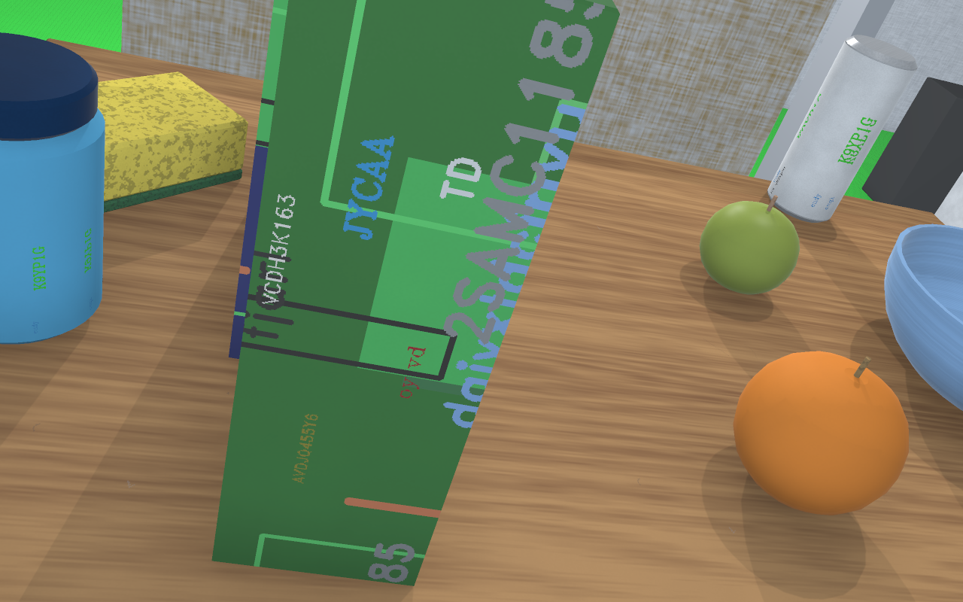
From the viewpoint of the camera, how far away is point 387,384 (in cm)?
24.7

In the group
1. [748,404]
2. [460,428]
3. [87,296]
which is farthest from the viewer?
[748,404]

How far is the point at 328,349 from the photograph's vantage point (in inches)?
9.39

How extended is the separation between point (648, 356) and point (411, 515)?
21.5 cm

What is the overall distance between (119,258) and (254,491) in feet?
0.62

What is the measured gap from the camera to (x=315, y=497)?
27.4 centimetres

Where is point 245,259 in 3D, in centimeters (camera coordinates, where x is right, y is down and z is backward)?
(-9.5, -1.7, -34.3)

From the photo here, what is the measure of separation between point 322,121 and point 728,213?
37.4 cm

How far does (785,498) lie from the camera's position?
37.1cm

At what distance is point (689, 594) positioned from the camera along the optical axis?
335 mm

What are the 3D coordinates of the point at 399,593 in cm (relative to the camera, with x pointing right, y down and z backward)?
(-2.9, 10.3, -30.0)

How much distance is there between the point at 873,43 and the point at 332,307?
0.53 meters

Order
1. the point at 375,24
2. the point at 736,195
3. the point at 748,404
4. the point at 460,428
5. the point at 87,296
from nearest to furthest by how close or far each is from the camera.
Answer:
the point at 375,24 < the point at 460,428 < the point at 87,296 < the point at 748,404 < the point at 736,195

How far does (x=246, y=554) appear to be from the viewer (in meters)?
0.29

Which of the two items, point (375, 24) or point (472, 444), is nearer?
point (375, 24)

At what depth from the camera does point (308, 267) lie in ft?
0.73

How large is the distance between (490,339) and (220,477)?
14.0cm

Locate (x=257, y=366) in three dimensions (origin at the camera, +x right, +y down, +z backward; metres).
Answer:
(-0.063, 0.019, -0.241)

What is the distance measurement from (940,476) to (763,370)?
0.14 metres

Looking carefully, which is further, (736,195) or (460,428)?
(736,195)

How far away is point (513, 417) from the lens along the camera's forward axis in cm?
39.1

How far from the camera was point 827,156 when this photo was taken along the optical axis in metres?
0.63
